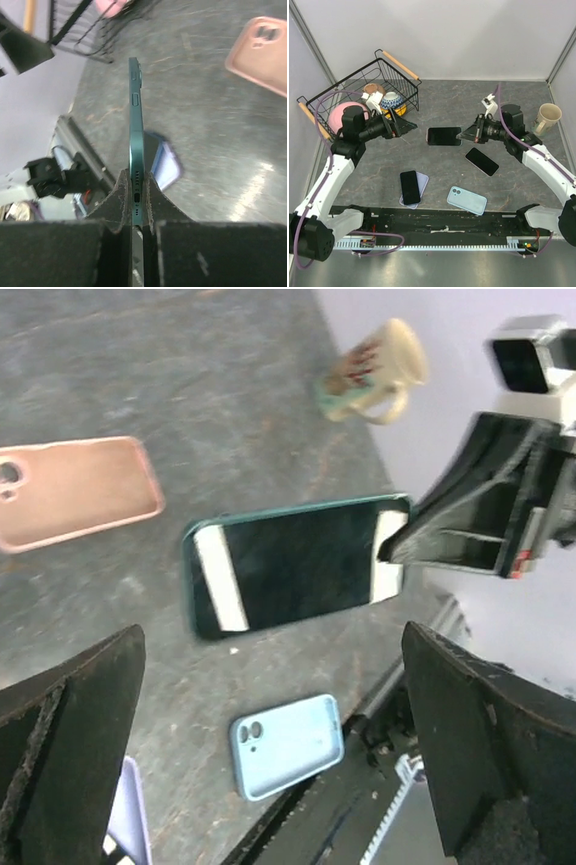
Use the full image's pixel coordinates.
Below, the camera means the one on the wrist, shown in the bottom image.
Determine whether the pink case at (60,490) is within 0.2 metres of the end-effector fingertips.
no
